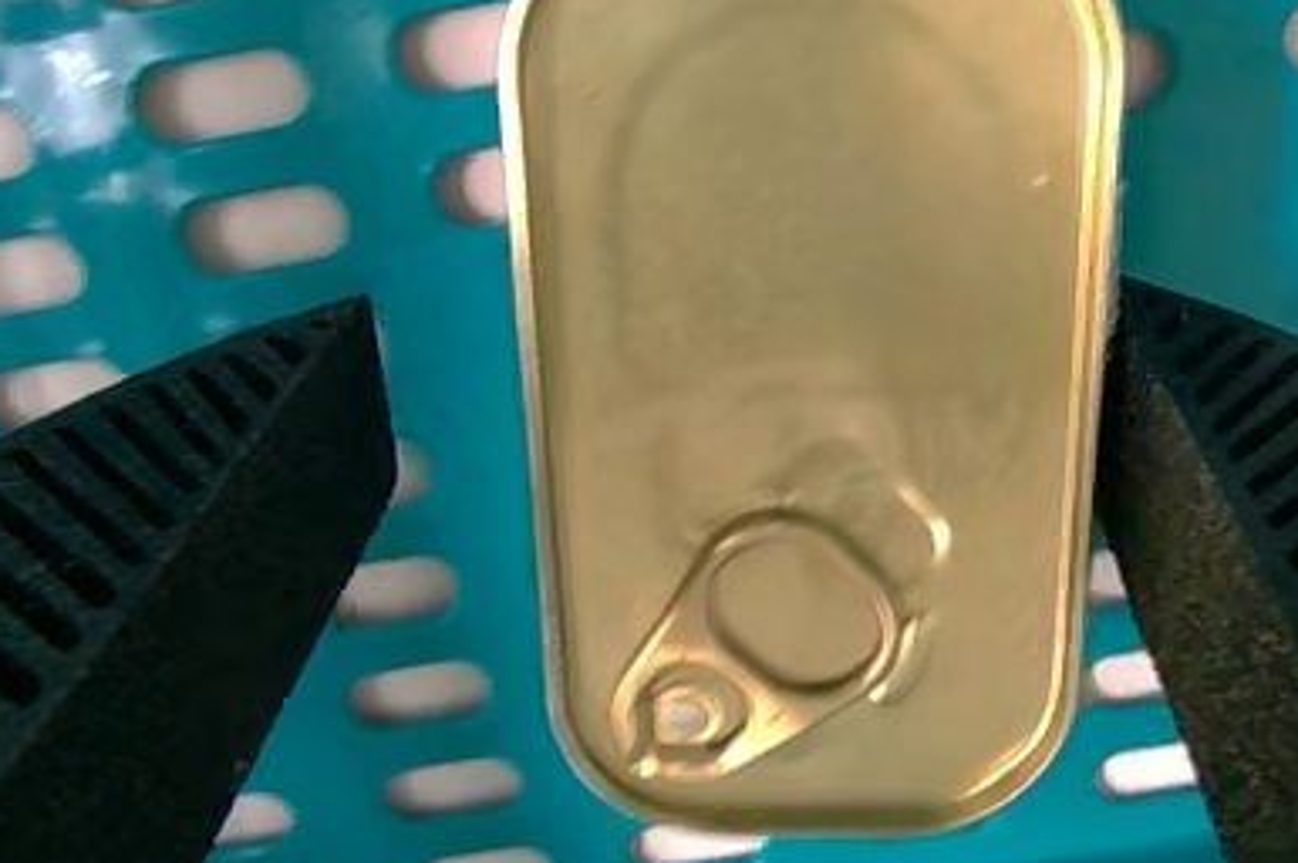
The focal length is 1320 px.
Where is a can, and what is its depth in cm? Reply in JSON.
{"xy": [810, 109], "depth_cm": 12.0}
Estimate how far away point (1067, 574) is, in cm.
13.5
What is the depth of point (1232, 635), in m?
0.098
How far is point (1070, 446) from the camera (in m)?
0.131
